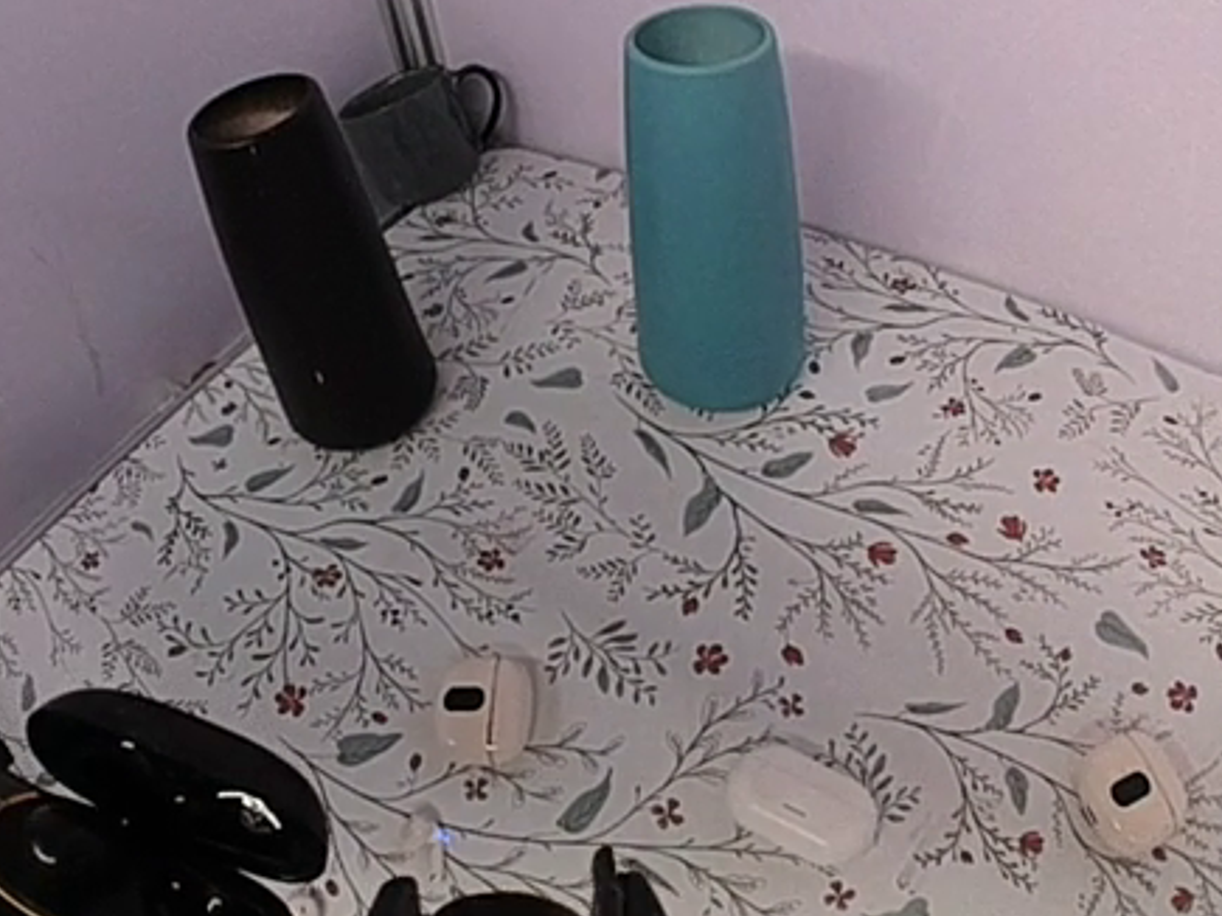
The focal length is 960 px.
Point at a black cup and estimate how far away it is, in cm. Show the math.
Location: (417, 136)
Endpoints: (408, 71), (455, 189)
Size in pixels = sqrt((455 - 408)^2 + (189 - 71)^2) = 127 px
Physical size ≈ 10.2 cm
Depth = focal length * physical size / size in pixels = 960 * 10.2 / 127 = 77.1 cm
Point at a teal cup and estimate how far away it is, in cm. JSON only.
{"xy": [709, 136], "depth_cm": 40.9}
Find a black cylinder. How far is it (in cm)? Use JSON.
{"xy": [296, 231], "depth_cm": 46.6}
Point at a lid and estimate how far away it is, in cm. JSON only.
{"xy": [198, 793], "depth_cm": 13.5}
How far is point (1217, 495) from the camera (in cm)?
42.8
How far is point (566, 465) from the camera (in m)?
0.54
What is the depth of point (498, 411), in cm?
57.5
